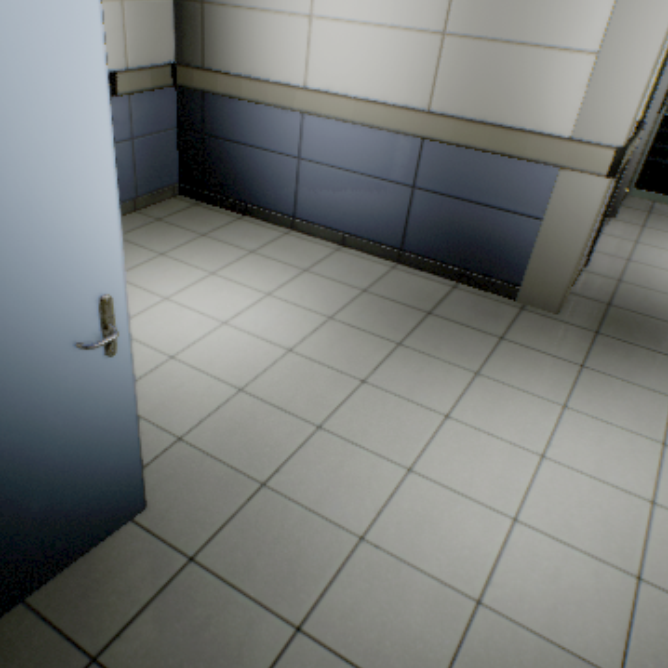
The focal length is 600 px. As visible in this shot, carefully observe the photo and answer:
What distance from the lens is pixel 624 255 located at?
5469mm

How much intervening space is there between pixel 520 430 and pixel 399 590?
4.18 feet

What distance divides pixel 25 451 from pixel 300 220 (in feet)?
12.1

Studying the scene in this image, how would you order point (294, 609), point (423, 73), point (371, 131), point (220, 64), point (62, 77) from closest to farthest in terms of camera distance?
point (62, 77), point (294, 609), point (423, 73), point (371, 131), point (220, 64)

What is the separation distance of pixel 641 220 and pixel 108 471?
5910mm

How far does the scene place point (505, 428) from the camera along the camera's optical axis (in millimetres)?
3221

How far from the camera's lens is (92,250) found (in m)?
1.70

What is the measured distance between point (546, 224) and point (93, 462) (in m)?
3.32

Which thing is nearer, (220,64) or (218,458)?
(218,458)

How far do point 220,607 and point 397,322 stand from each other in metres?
2.36

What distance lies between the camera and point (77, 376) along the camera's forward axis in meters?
1.82

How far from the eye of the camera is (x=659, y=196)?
685 centimetres

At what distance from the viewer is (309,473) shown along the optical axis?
275 cm

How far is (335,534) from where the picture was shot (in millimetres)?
2468

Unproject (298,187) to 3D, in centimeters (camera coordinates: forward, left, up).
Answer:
(500, 32, 121)

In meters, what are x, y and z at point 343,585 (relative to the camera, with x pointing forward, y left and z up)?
(2.27, -0.03, -0.97)

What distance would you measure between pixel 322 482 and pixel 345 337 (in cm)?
128

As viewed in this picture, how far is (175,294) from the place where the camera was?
4.02 m

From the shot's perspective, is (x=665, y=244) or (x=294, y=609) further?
(x=665, y=244)

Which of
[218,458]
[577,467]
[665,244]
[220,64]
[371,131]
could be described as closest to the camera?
[218,458]

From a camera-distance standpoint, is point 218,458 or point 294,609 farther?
point 218,458

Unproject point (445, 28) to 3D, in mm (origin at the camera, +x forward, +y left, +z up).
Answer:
(3999, -683, 1934)

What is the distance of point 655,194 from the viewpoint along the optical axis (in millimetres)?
6861
